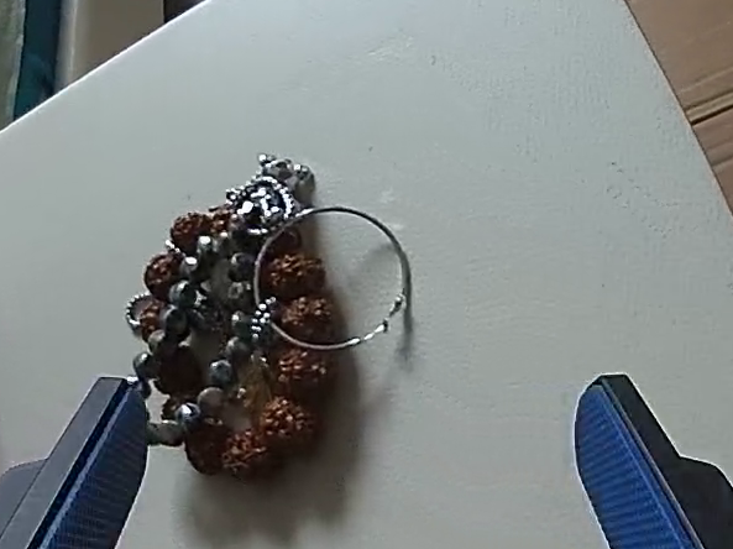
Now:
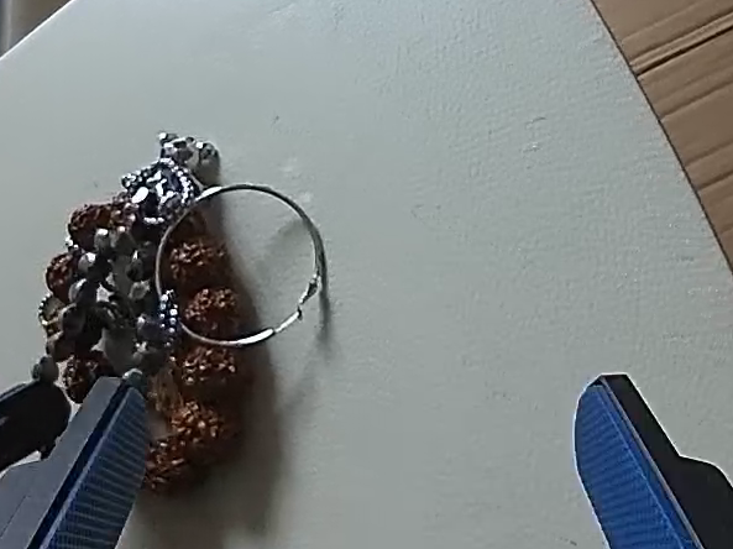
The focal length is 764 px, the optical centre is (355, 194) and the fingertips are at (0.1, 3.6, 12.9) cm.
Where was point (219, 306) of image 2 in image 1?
[315, 313]
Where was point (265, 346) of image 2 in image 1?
[352, 352]
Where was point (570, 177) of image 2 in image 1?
[638, 214]
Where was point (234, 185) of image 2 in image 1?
[329, 206]
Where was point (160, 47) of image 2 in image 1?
[258, 75]
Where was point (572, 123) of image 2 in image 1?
[641, 168]
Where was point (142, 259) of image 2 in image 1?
[239, 263]
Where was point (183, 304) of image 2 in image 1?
[280, 310]
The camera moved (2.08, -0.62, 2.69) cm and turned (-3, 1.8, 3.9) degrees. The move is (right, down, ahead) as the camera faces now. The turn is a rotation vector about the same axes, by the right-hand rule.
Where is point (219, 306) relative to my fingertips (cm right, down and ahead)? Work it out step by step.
Same point in image 1: (315, 313)
Lens distortion: small
Without the rotation = (315, 313) rotated by (3, -1.8, -3.9) degrees = (298, 276)
Shift in x = 298 - 219 = 79 px
Pixels from centre = 298 - 355 = -57 px
Depth = (focal length · move right - pixels from centre · move ahead) / shift = (764 · 2.08 - (-57) · 2.69) / 79 = (1589.12 - (-153.33)) / 79 = 1742.45 / 79 = 22.1 cm
Right of the camera = (x - centre x) · depth / focal length = (219 - 355) · 22.1 / 764 = -3.9 cm
Down from the camera = (y - centre y) · depth / focal length = (306 - 194) · 22.1 / 764 = 3.2 cm
Offset = (right, down, depth) - fingertips = (-3.9, 3.2, 22.1) - (0.1, 3.6, 12.9) = (-4.0, -0.4, 9.2) cm
Between the fingers? no
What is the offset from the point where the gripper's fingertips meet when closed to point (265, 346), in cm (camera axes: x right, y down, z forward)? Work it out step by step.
Same point in image 1: (352, 352)
Lens distortion: small
Without the rotation = (352, 352) rotated by (3, -1.8, -3.9) degrees = (337, 311)
Shift in x = 337 - 265 = 72 px
Pixels from centre = 337 - 355 = -18 px
Depth = (focal length · move right - pixels from centre · move ahead) / shift = (764 · 2.08 - (-18) · 2.69) / 72 = (1589.12 - (-48.42)) / 72 = 1637.54 / 72 = 22.7 cm
Right of the camera = (x - centre x) · depth / focal length = (265 - 355) · 22.7 / 764 = -2.7 cm
Down from the camera = (y - centre y) · depth / focal length = (346 - 194) · 22.7 / 764 = 4.5 cm
Offset = (right, down, depth) - fingertips = (-2.7, 4.5, 22.7) - (0.1, 3.6, 12.9) = (-2.8, 0.9, 9.8) cm
Between the fingers? no
